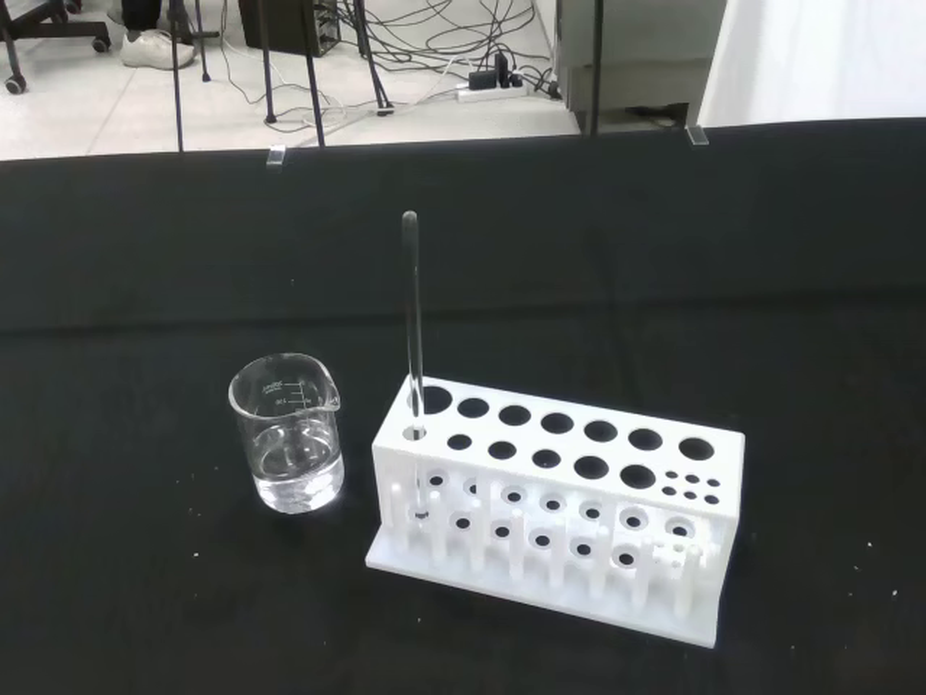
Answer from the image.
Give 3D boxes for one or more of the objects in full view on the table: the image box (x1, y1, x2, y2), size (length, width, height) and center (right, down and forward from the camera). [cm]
1. white test tube rack: [366, 378, 745, 647]; [22.4, 9.6, 9.0]; [5.7, 10.2, 57.9] cm
2. glass beaker: [229, 353, 344, 514]; [6.7, 6.7, 9.9]; [-12.1, 6.3, 62.7] cm

